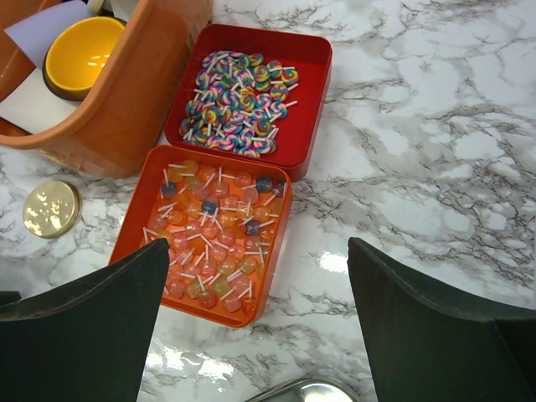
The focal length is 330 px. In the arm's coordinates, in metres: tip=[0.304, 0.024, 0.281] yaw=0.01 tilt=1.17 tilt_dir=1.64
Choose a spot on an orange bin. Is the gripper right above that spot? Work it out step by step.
Orange bin: pixel (106, 138)
Going straight down, the gripper lands at: (294, 282)
Error right in the image ≈ -0.196 m
Error up in the image ≈ 0.149 m
Image right, in the arm's axes = (cos(yaw), sin(yaw)) = (cos(0.01), sin(0.01)) = (1.000, 0.010)
Image up, in the arm's axes = (-sin(yaw), cos(yaw)) = (-0.010, 1.000)
Move = error right · image right + error up · image up = -0.196 · (1.000, 0.010) + 0.149 · (-0.010, 1.000) = (-0.197, 0.147) m
Target = tip + move = (0.304, 0.024) + (-0.197, 0.147) = (0.107, 0.171) m
Distance to move = √((-0.197)² + 0.147²) = 0.246 m
Lined up (within 0.02 m)? 0.246 ≥ 0.02, so no
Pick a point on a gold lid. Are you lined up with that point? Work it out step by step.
Gold lid: pixel (51, 211)
Going straight down, the gripper lands at: (294, 282)
Error right in the image ≈ -0.345 m
Error up in the image ≈ 0.101 m
Image right, in the arm's axes = (cos(yaw), sin(yaw)) = (cos(0.01), sin(0.01)) = (1.000, 0.010)
Image up, in the arm's axes = (-sin(yaw), cos(yaw)) = (-0.010, 1.000)
Move = error right · image right + error up · image up = -0.345 · (1.000, 0.010) + 0.101 · (-0.010, 1.000) = (-0.346, 0.098) m
Target = tip + move = (0.304, 0.024) + (-0.346, 0.098) = (-0.042, 0.122) m
Distance to move = √((-0.346)² + 0.098²) = 0.360 m
Lined up (within 0.02 m)? 0.360 ≥ 0.02, so no
